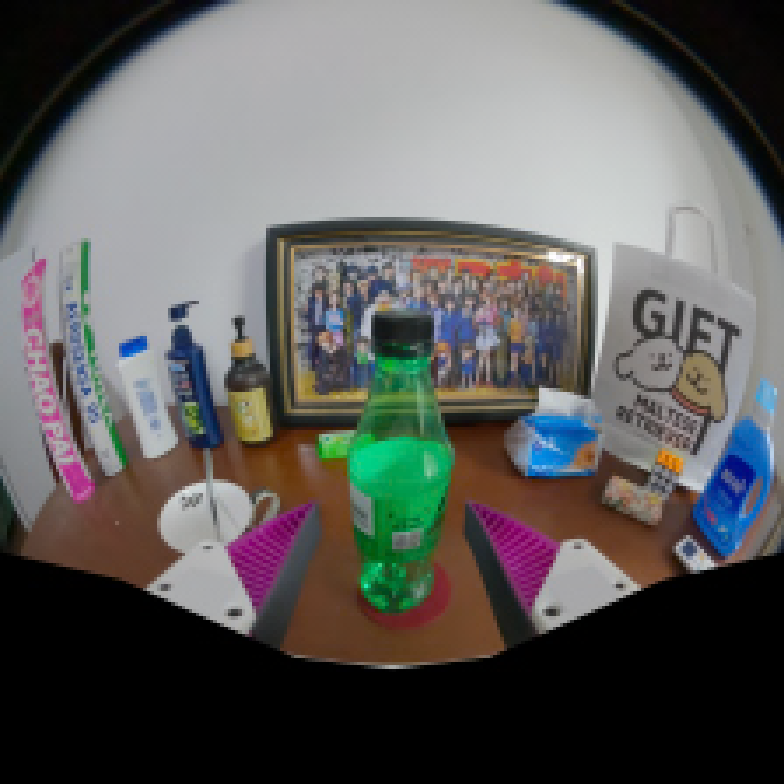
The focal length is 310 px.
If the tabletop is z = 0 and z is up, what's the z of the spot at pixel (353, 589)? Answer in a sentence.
It's 0.0 inches up.

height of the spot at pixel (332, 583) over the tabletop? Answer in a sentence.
It's 0.0 inches up.

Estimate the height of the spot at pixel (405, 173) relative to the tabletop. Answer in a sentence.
It's 18.1 inches up.

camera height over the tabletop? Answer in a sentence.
The camera is at 10.7 inches.

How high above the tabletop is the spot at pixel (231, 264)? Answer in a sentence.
Its height is 11.7 inches.

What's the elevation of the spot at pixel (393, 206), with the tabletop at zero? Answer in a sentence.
Its height is 15.3 inches.

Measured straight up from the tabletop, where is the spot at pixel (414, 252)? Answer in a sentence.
Its height is 11.7 inches.

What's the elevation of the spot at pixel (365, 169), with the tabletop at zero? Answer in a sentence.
Its height is 18.3 inches.

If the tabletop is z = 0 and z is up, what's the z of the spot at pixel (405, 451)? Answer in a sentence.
It's 7.3 inches up.

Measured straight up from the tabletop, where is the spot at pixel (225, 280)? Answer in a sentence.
Its height is 10.6 inches.

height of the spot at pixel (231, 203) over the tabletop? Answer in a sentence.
Its height is 16.9 inches.

